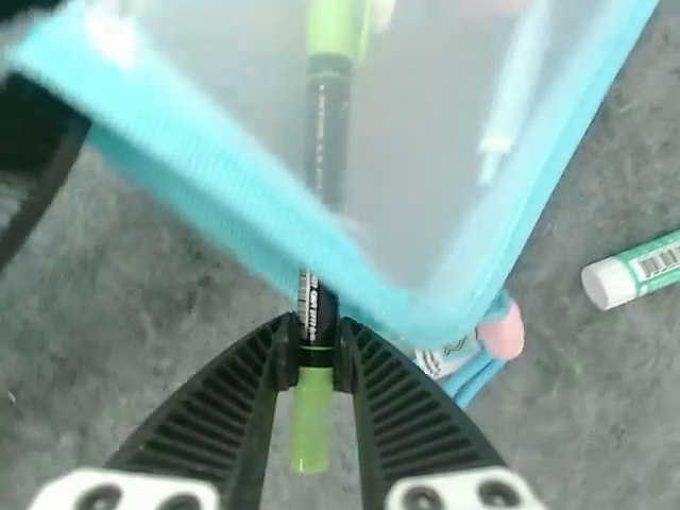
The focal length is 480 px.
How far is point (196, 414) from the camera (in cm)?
9.2
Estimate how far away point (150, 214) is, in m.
0.199
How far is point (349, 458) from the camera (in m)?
0.227
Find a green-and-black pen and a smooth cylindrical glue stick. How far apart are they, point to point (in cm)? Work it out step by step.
Green-and-black pen: at (309, 426), depth ≈ 12.9 cm
Smooth cylindrical glue stick: at (631, 271), depth ≈ 20.0 cm
Difference across the image ≈ 13.4 cm
Depth difference = 20.0 - 12.9 = 7.1 cm
Total distance = √(difference across the image² + depth difference²) = √(13.4² + 7.1²) = 15.2 cm
